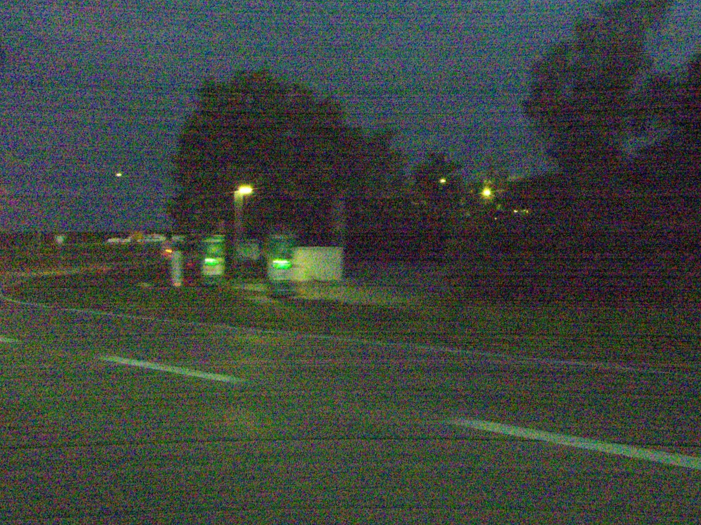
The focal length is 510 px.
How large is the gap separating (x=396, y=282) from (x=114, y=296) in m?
13.9

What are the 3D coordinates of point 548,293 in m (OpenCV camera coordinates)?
(4.80, 0.72, 12.13)

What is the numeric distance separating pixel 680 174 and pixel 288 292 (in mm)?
20877

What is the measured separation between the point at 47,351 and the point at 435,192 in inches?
1668

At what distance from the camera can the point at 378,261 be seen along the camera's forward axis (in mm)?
47954

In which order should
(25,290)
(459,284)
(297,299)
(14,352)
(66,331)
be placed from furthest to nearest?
1. (25,290)
2. (297,299)
3. (459,284)
4. (66,331)
5. (14,352)

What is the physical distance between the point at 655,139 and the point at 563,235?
59.7ft

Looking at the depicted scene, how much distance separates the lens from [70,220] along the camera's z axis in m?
32.7

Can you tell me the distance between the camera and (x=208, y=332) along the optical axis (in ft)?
35.6

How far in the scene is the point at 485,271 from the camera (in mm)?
12997

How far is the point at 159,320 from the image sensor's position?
12780 millimetres

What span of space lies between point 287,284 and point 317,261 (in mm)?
11028

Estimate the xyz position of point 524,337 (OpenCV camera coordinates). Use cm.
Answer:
(339, 140, 982)

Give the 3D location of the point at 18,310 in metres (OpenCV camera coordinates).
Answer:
(-9.42, 1.31, 15.10)

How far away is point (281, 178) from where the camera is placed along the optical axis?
3156 cm

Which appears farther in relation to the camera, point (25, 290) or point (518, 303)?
point (25, 290)

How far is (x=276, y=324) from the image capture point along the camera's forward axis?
11.4 meters

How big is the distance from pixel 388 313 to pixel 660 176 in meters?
18.7

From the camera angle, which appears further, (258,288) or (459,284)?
(258,288)

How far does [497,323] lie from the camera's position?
35.0 feet

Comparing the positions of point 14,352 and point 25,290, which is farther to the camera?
point 25,290

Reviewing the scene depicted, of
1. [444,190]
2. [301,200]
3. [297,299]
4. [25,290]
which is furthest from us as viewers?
[444,190]

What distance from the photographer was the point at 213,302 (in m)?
15.9
